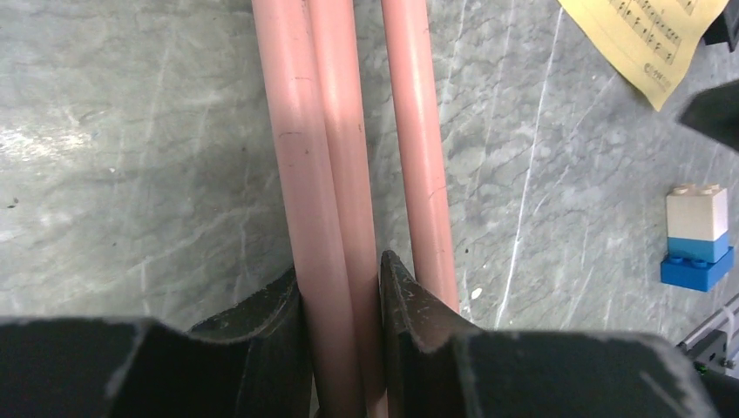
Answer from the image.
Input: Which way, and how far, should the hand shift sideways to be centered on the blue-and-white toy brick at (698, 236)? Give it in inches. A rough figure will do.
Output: Right: 11 inches
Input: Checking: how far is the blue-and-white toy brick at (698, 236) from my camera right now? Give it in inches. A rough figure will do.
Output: 12 inches
